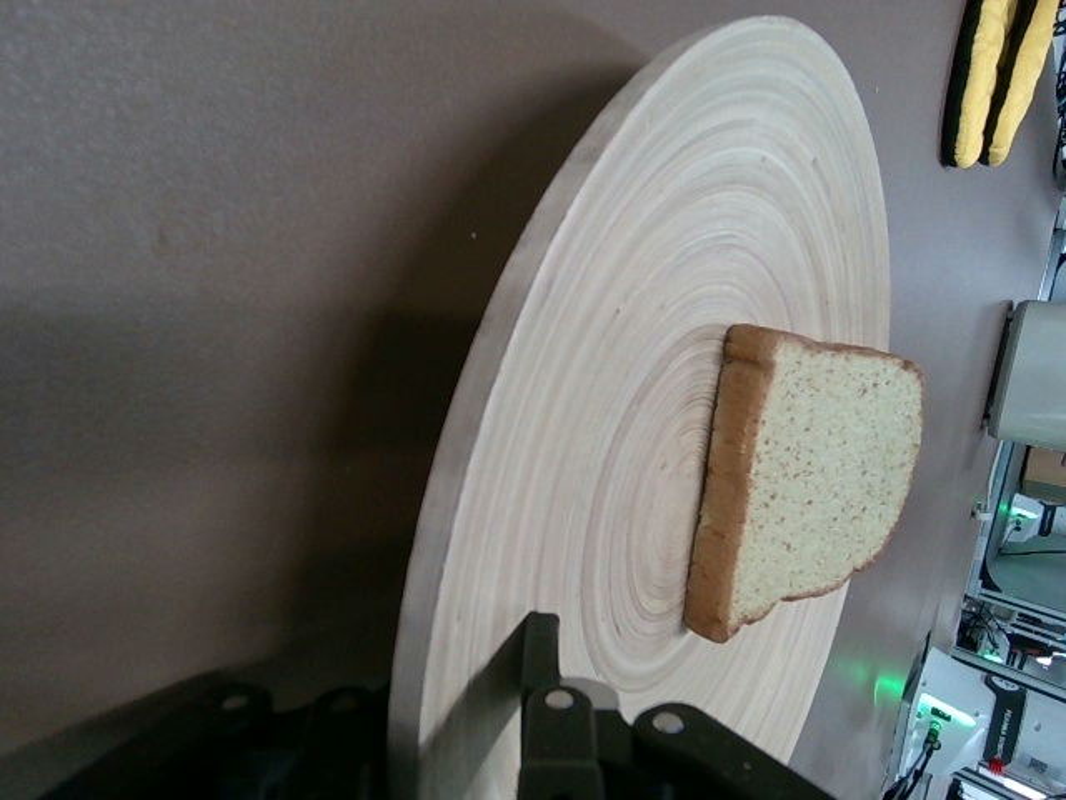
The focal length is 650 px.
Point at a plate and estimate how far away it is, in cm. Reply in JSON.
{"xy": [700, 250], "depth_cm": 18.4}
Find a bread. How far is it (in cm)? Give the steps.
Position in the image: (816, 484)
Opposite edges: (789, 600), (830, 343)
Apparent span = √((830 - 789)² + (600 - 343)²) = 260 px
True span ≈ 10.0 cm
Distance = focal length · true span / apparent span = 650 · 10.0 / 260 = 25.0 cm
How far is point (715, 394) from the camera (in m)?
0.22
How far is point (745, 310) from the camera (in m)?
0.22
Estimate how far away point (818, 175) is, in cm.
21.7
